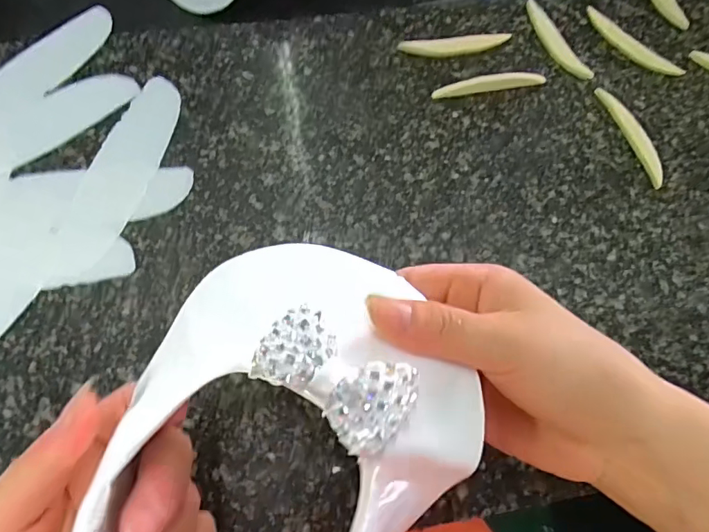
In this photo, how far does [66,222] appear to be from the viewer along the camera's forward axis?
315 millimetres

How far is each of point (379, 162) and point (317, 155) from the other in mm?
41

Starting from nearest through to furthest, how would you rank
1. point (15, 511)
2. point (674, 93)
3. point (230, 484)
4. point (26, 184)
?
point (15, 511), point (230, 484), point (26, 184), point (674, 93)

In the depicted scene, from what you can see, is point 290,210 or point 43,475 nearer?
point 43,475

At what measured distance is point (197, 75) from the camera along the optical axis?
354 mm

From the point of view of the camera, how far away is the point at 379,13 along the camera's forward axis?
379mm

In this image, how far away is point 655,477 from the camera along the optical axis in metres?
0.196

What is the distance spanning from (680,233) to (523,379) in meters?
0.207

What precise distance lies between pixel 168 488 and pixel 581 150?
0.317 m

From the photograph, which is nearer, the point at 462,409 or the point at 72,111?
the point at 462,409

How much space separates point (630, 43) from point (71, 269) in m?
0.412

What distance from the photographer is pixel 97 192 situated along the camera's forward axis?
32.3 cm

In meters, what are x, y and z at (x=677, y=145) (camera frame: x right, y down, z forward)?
(0.222, -0.083, 0.348)

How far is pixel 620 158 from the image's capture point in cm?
34.3

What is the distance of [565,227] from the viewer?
0.326 metres

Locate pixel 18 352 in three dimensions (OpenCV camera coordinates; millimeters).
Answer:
(-191, 50, 289)

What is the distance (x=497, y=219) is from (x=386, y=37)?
16.0 centimetres

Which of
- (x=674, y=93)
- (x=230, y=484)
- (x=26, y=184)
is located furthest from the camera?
(x=674, y=93)

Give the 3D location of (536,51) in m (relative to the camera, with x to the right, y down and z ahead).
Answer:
(0.133, -0.156, 0.370)

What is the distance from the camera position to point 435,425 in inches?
7.31

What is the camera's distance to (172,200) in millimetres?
322

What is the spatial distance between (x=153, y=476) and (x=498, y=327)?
0.138m

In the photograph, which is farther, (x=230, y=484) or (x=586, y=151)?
(x=586, y=151)
